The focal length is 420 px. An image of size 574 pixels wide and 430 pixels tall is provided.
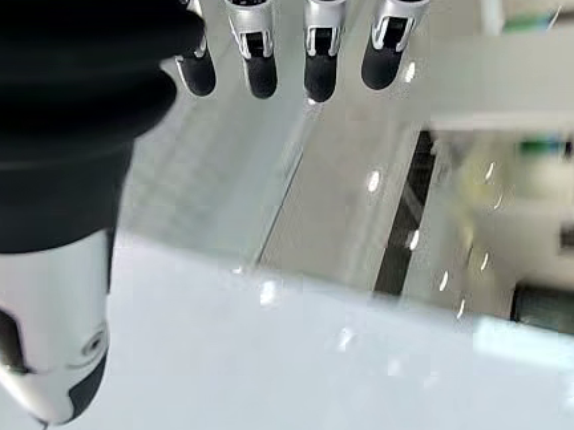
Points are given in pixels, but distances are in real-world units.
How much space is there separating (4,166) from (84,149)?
10 mm

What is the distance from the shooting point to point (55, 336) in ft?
0.24

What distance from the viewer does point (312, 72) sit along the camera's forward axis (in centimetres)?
17.6

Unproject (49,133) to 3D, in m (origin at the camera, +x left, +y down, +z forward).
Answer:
(0.031, -0.011, 0.054)

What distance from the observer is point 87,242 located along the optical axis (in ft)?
0.22

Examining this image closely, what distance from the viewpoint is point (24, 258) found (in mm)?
63

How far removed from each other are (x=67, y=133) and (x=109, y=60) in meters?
0.01

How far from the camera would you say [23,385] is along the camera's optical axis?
8.0 centimetres

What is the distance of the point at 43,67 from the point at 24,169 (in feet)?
0.06

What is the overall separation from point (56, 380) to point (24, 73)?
0.06 meters

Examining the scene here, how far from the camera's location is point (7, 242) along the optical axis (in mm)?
62

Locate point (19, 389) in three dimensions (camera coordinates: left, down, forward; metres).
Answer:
(0.052, 0.034, 0.082)

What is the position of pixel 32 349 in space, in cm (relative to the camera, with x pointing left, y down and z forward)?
(4.4, 2.3, 7.3)

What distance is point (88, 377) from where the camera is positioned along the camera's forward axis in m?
0.09

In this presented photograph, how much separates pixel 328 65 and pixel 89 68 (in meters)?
0.14

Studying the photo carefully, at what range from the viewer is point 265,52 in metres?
0.17

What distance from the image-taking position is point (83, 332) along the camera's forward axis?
3.03 inches
